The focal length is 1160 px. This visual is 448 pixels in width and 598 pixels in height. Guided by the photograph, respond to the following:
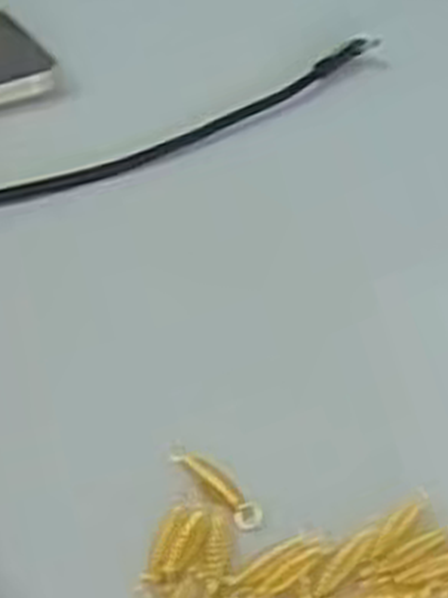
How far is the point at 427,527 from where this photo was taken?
30.8 centimetres

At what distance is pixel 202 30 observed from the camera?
35.85 inches

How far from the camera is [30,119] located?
475mm

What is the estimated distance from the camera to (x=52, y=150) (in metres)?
0.493

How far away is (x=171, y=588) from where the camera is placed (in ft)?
0.973

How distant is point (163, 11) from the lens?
87.1cm

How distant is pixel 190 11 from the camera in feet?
2.872

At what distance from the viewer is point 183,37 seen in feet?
2.962

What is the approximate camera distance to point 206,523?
0.308m
